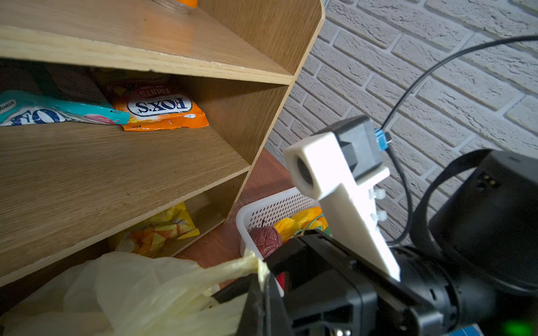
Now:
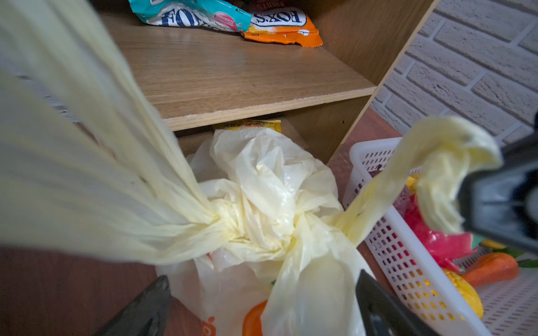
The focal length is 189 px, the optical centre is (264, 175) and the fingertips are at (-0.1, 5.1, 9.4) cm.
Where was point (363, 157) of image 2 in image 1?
[249, 216]
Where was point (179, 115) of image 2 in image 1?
[26, 263]
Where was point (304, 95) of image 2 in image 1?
[181, 193]
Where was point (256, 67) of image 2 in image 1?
[134, 168]
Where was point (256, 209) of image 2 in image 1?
out of view
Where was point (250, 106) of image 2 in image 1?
[120, 224]
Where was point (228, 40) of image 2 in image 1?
[104, 134]
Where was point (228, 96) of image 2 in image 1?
[95, 217]
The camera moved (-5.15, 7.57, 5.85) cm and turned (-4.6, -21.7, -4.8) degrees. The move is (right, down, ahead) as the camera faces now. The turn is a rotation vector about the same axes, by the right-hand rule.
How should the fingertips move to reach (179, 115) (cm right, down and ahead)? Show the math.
Same point in image 1: (26, 263)
Lens distortion: small, but non-square pixels can throw off triangulation
Depth by eye ≈ 13.8 cm
Right of the camera ≈ -6.2 cm
Down from the camera ≈ -4.1 cm
From the fingertips = (right, down, depth) − fingertips = (-6.2, -4.1, 13.8) − (-0.1, 5.1, 9.4) = (-6.1, -9.2, 4.4) cm
Between the fingers? no
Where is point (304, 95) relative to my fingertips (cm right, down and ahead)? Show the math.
Same point in image 1: (181, 193)
Lens distortion: small, but non-square pixels can throw off triangulation
Depth by eye ≈ 19.8 cm
Right of the camera ≈ 4.2 cm
Down from the camera ≈ -7.8 cm
From the fingertips = (right, down, depth) − fingertips = (4.2, -7.8, 19.8) − (-0.1, 5.1, 9.4) = (4.3, -12.9, 10.4) cm
Between the fingers? no
